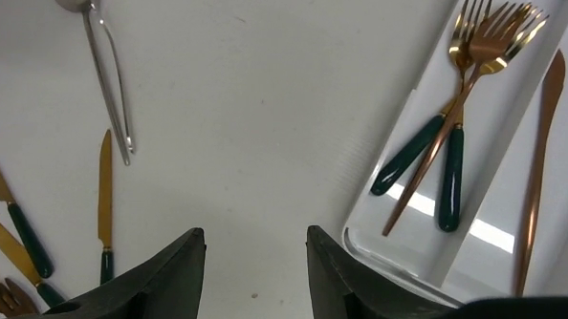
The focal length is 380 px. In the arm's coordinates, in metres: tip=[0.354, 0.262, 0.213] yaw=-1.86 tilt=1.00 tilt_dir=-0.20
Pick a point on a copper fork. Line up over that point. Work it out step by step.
Copper fork: at (497, 42)
Spot straight below the gripper: (293, 233)
Offset right in the image ≈ 0.168 m
Offset up in the image ≈ 0.150 m
Image right, in the arm's axes = (cos(yaw), sin(yaw)) = (cos(-1.86), sin(-1.86)) = (-0.285, -0.958)
Image up, in the arm's axes = (-sin(yaw), cos(yaw)) = (0.958, -0.285)
Move = offset right × image right + offset up × image up = 0.168 × (-0.285, -0.958) + 0.150 × (0.958, -0.285) = (0.096, -0.204) m
New position = tip + move = (0.354, 0.262) + (0.096, -0.204) = (0.450, 0.058) m
Length of the move = √(0.096² + (-0.204)²) = 0.225 m
Lined up to begin with (within 0.02 m)? 0.225 ≥ 0.02, so no
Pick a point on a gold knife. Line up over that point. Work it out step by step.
Gold knife: at (104, 223)
Spot straight below the gripper: (293, 233)
Offset right in the image ≈ -0.178 m
Offset up in the image ≈ 0.010 m
Image right, in the arm's axes = (cos(yaw), sin(yaw)) = (cos(-1.86), sin(-1.86)) = (-0.285, -0.958)
Image up, in the arm's axes = (-sin(yaw), cos(yaw)) = (0.958, -0.285)
Move = offset right × image right + offset up × image up = -0.178 × (-0.285, -0.958) + 0.010 × (0.958, -0.285) = (0.060, 0.168) m
New position = tip + move = (0.354, 0.262) + (0.060, 0.168) = (0.414, 0.430) m
Length of the move = √(0.060² + 0.168²) = 0.178 m
Lined up to begin with (within 0.02 m)? 0.178 ≥ 0.02, so no
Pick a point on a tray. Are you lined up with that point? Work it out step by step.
Tray: at (465, 265)
Spot straight below the gripper: (293, 233)
Offset right in the image ≈ 0.138 m
Offset up in the image ≈ -0.027 m
Image right, in the arm's axes = (cos(yaw), sin(yaw)) = (cos(-1.86), sin(-1.86)) = (-0.285, -0.958)
Image up, in the arm's axes = (-sin(yaw), cos(yaw)) = (0.958, -0.285)
Move = offset right × image right + offset up × image up = 0.138 × (-0.285, -0.958) + (-0.027) × (0.958, -0.285) = (-0.065, -0.125) m
New position = tip + move = (0.354, 0.262) + (-0.065, -0.125) = (0.289, 0.137) m
Length of the move = √((-0.065)² + (-0.125)²) = 0.141 m
Lined up (within 0.02 m)? 0.141 ≥ 0.02, so no
